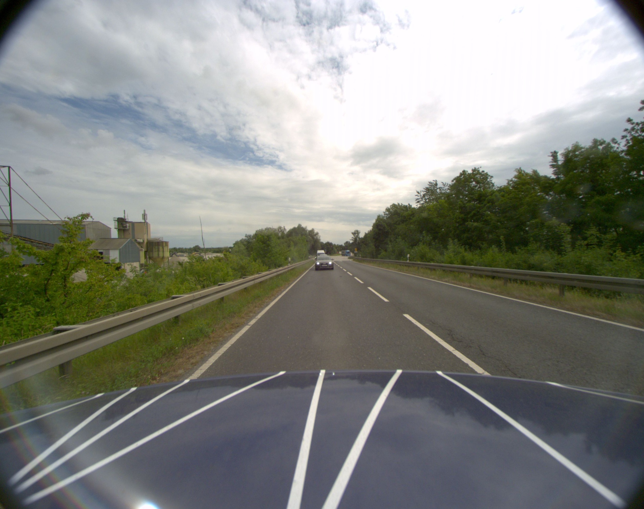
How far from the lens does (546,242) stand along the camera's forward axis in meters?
10.6

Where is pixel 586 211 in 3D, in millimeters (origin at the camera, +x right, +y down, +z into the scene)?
(15334, -2626, 13191)

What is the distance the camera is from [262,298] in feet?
26.9

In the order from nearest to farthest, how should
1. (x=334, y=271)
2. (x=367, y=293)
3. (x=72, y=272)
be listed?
(x=72, y=272) → (x=367, y=293) → (x=334, y=271)

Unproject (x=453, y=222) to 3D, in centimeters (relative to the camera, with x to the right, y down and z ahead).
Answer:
(1532, -404, 2654)

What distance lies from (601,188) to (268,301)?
23196mm

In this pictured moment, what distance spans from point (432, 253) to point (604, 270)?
1209cm

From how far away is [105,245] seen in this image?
6306 centimetres

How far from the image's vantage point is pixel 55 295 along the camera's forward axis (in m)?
4.68

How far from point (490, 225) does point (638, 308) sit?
18.2 metres

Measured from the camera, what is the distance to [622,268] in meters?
6.99

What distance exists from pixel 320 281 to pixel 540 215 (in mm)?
17498

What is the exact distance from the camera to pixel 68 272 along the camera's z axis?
4259mm

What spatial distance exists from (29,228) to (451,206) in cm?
9506

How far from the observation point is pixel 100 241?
64195 mm

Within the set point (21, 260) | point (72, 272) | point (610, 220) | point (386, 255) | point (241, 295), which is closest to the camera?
point (21, 260)

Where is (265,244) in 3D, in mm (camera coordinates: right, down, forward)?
(-5916, -1299, 23288)

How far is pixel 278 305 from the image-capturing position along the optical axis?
24.6 ft

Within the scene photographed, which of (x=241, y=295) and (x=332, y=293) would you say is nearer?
(x=241, y=295)

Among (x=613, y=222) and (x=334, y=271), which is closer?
(x=613, y=222)

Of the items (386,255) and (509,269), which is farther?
(386,255)

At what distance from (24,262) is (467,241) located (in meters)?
27.9

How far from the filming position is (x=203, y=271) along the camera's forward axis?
10244 mm
